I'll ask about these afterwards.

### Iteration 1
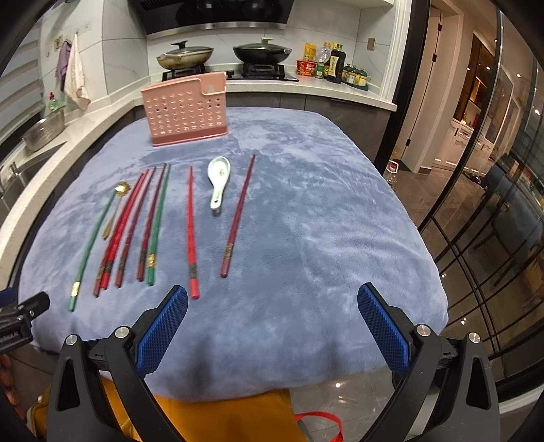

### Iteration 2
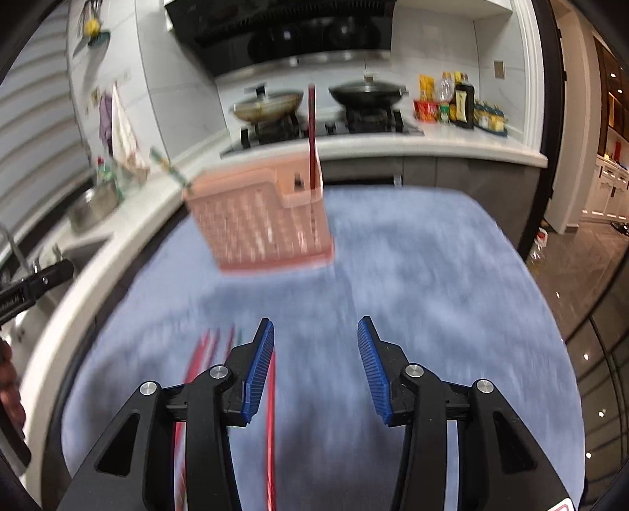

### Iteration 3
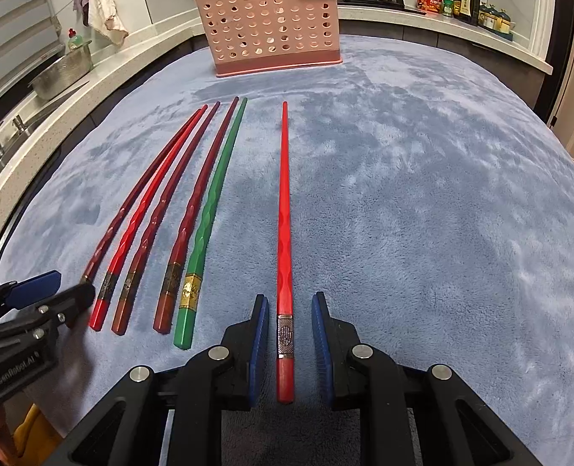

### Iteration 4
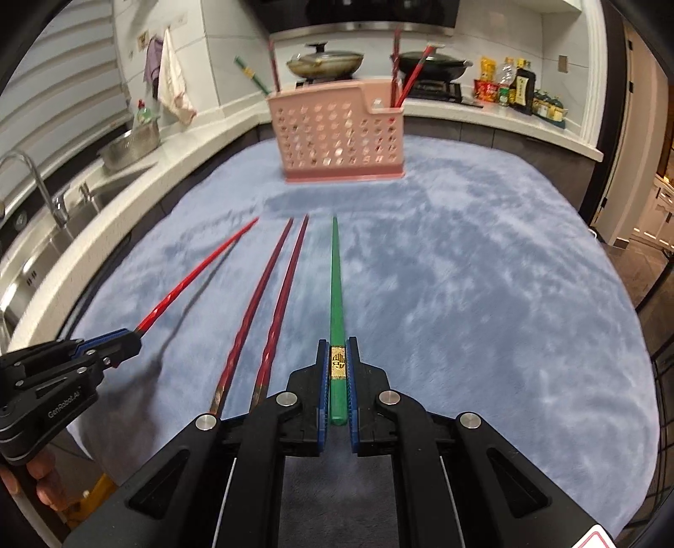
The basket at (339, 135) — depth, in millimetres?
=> 318
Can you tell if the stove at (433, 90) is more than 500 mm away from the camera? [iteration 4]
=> Yes
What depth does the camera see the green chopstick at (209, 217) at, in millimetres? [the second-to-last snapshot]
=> 158
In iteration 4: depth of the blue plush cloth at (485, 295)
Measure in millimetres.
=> 197
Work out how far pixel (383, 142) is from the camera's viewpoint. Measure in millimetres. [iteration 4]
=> 321
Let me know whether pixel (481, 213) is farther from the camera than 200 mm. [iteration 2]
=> Yes
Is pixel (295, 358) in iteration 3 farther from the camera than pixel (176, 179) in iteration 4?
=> No
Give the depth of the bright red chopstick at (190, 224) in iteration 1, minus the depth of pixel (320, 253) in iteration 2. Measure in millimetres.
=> -92
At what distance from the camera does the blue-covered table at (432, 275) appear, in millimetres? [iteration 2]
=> 287
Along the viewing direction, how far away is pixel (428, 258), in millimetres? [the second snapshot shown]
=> 313
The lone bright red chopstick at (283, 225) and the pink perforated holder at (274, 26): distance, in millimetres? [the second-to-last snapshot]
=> 291
